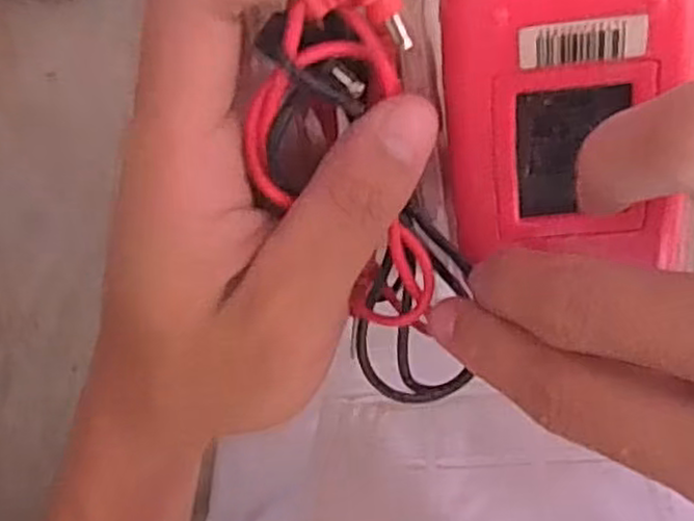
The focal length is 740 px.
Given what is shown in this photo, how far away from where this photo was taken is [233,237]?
0.596 ft

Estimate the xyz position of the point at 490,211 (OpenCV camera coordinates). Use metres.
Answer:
(0.041, -0.014, 0.207)

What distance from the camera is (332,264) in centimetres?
18.1

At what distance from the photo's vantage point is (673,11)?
16.9cm

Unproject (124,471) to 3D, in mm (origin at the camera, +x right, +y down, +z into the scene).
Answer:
(-67, 64, 231)

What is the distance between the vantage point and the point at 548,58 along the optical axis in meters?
0.179

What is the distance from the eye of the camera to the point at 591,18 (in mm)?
172

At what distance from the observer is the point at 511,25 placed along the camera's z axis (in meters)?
0.174

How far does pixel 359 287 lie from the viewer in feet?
0.703

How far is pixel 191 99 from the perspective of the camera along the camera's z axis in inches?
6.39

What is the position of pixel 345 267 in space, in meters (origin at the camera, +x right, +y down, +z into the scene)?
(0.000, 0.002, 0.183)

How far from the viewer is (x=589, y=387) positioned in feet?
0.509
